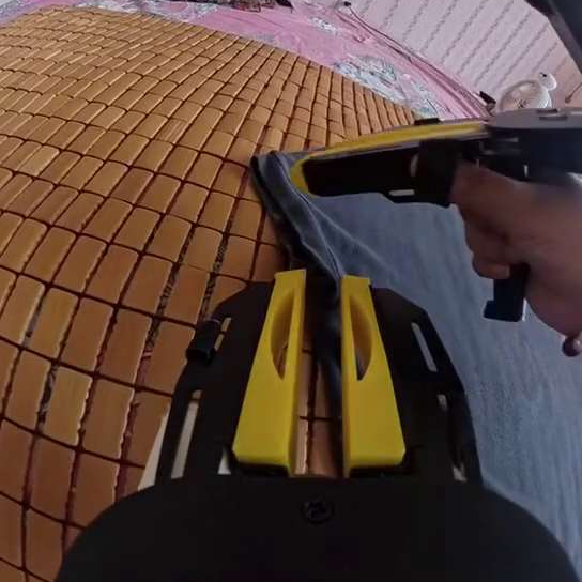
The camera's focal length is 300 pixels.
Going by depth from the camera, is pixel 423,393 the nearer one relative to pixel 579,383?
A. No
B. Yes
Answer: B. Yes
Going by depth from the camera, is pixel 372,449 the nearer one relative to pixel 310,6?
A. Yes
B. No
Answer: A. Yes
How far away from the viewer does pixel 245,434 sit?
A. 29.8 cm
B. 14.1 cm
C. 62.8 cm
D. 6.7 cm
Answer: D. 6.7 cm
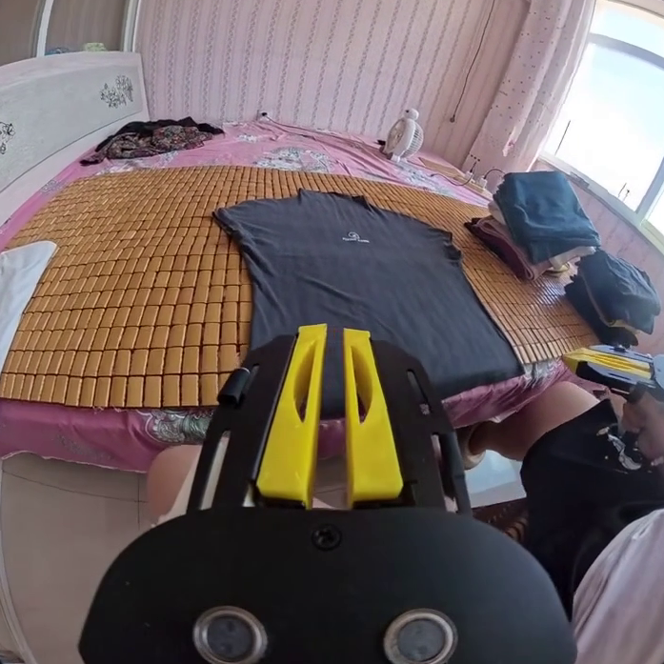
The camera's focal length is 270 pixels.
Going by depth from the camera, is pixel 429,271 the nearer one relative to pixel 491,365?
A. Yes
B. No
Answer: B. No
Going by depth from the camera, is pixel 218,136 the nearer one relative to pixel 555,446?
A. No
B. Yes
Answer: A. No
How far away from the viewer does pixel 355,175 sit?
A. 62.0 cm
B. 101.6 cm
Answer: B. 101.6 cm
